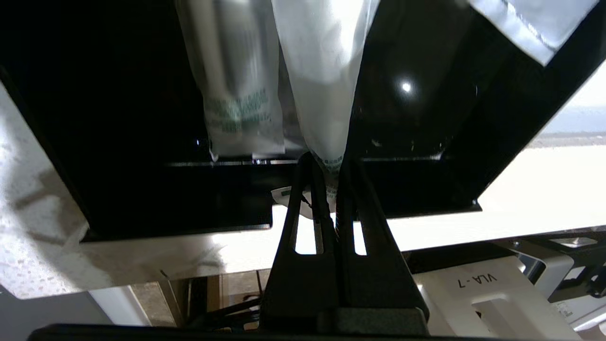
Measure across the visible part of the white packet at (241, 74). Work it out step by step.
Real span ≈ 3.3 cm
Opposite edges: (196, 83), (278, 67)
Span in the image = √((278 - 196)² + (83 - 67)²) = 84 px
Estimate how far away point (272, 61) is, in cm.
12.0
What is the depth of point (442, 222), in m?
0.286
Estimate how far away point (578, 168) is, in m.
0.278
